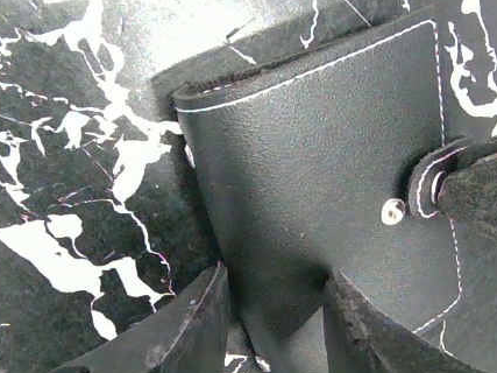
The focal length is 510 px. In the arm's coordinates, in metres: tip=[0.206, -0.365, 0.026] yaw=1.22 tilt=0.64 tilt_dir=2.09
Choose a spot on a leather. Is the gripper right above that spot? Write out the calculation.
Leather: pixel (312, 129)
Spot straight below the gripper: (272, 275)
Error right in the image ≈ 0.008 m
Error up in the image ≈ 0.045 m
Image right, in the arm's axes = (cos(yaw), sin(yaw)) = (cos(1.22), sin(1.22)) = (0.344, 0.939)
Image up, in the arm's axes = (-sin(yaw), cos(yaw)) = (-0.939, 0.344)
Move = error right × image right + error up × image up = 0.008 × (0.344, 0.939) + 0.045 × (-0.939, 0.344) = (-0.040, 0.023) m
Target = tip + move = (0.206, -0.365) + (-0.040, 0.023) = (0.166, -0.342) m
Distance to move = √((-0.040)² + 0.023²) = 0.046 m
Lined up (within 0.02 m)? 0.046 ≥ 0.02, so no
